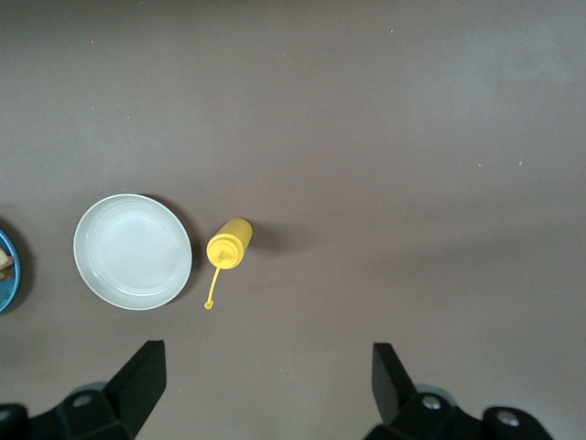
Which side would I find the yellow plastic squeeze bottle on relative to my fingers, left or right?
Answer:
Left.
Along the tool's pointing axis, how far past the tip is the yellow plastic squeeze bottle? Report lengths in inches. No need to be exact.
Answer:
About 11 inches.
